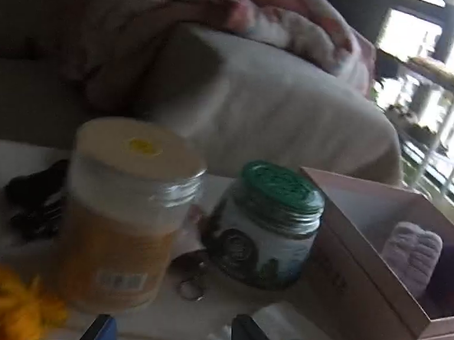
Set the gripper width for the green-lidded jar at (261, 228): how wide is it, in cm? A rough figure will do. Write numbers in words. seven centimetres
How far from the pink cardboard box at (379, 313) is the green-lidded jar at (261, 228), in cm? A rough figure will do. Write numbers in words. eleven centimetres
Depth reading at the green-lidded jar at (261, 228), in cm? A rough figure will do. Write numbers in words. twenty-nine centimetres
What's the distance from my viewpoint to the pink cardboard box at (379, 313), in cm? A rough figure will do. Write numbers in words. twenty-nine centimetres
